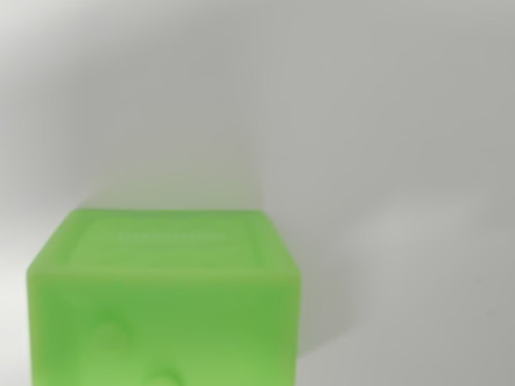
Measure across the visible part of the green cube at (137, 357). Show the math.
True span ~ 5.1 cm
Endpoints: (32, 356), (295, 359)
Apparent span = sqrt((295 - 32)**2 + (359 - 356)**2) = 263 px
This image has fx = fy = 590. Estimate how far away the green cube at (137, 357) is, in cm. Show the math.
Distance = focal length * true span / apparent span = 590 * 5.1 / 263 = 11.4 cm
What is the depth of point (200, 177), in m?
0.16
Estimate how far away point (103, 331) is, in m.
0.11
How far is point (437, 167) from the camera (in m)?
0.16
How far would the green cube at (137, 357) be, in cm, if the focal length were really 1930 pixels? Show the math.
Distance = focal length * true span / apparent span = 1930 * 5.1 / 263 = 37.4 cm
